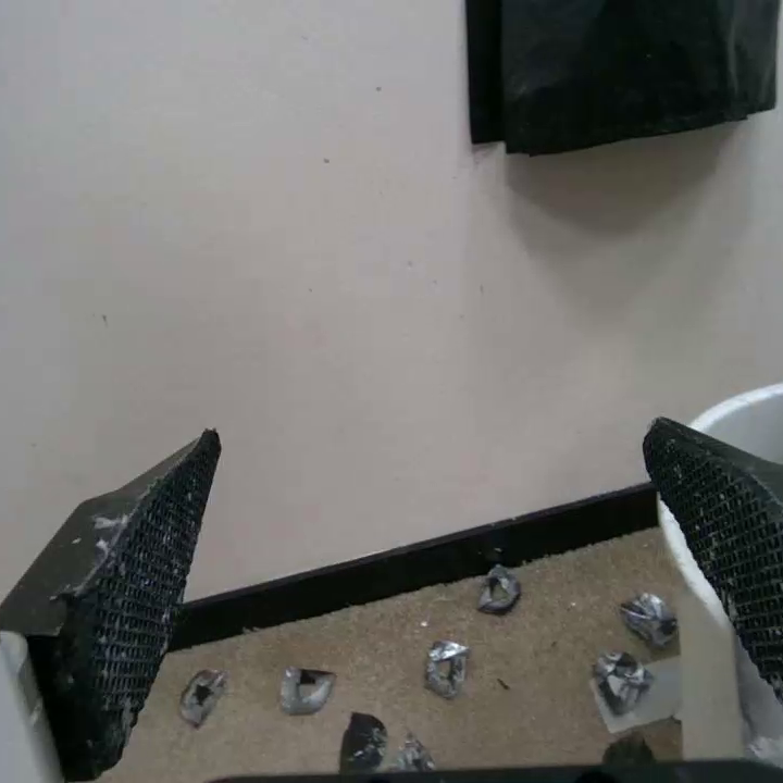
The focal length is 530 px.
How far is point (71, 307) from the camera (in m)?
0.563
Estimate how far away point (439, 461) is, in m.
0.664
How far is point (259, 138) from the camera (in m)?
0.529
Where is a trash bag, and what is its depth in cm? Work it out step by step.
Location: (570, 74)
Edges: (469, 77), (774, 77)
Size in pixels = 774 − 469 = 305 px
True size ≈ 29.6 cm
Depth = focal length × true size / size in pixels = 530 × 29.6 / 305 = 51.4 cm
